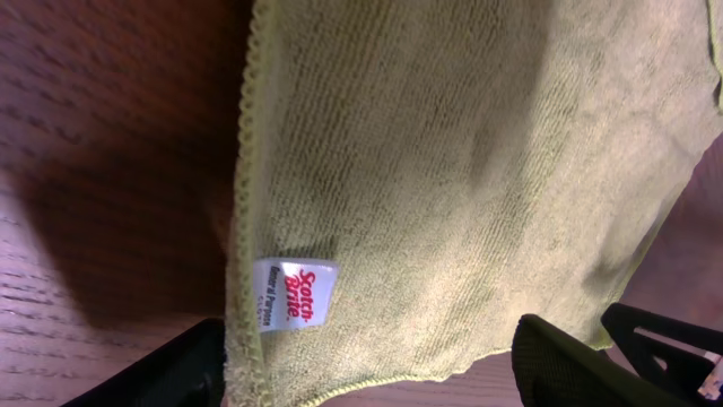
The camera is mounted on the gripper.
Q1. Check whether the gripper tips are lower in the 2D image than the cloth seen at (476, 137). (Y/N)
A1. Y

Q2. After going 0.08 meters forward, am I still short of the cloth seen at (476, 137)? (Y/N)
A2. N

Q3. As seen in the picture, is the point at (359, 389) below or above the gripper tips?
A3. below

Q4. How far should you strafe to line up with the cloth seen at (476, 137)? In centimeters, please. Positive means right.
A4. +3.9

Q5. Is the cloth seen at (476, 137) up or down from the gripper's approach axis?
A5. up

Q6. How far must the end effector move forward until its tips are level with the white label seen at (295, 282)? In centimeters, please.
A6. 1.1

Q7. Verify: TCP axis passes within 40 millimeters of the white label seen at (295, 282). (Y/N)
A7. Y

